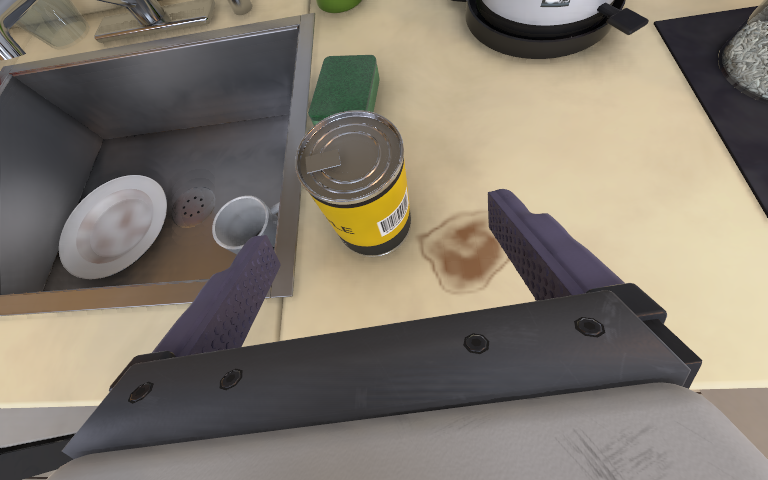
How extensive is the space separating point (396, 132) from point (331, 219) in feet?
0.259

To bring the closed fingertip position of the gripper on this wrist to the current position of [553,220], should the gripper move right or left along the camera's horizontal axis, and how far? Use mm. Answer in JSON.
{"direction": "right", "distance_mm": 65}

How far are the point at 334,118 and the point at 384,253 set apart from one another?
0.416 feet

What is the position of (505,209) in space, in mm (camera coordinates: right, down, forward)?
(50, -13, 124)

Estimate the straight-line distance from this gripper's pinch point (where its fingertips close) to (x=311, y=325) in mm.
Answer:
159

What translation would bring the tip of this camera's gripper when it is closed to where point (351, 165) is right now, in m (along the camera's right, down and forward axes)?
(-0.019, -0.046, 0.051)

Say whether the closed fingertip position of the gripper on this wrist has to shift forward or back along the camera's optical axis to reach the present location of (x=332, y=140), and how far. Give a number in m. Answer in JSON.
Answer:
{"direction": "forward", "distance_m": 0.061}

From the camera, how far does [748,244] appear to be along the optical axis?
0.819 ft

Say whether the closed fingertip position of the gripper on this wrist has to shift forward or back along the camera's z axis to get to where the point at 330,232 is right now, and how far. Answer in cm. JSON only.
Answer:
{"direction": "forward", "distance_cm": 15.4}

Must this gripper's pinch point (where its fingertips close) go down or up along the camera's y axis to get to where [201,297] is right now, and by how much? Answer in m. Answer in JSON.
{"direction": "down", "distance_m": 0.027}

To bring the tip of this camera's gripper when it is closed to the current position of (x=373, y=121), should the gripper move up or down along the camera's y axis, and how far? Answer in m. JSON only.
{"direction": "up", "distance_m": 0.080}

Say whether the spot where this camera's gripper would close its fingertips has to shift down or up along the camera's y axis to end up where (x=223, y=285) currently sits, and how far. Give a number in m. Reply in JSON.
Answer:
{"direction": "down", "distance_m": 0.023}

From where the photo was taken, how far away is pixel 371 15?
429 millimetres

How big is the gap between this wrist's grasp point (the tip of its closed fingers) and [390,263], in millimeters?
136

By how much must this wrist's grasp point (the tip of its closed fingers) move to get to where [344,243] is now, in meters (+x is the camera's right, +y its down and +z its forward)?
(-0.035, 0.008, 0.139)

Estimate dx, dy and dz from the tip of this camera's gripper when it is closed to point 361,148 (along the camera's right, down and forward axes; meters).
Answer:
(-0.012, -0.059, 0.055)

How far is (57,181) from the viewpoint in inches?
21.53

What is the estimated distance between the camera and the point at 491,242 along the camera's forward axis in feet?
0.915

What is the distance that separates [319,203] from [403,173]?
0.062 m

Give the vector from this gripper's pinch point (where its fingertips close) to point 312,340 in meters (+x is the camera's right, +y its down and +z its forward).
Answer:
(-0.013, 0.027, -0.086)
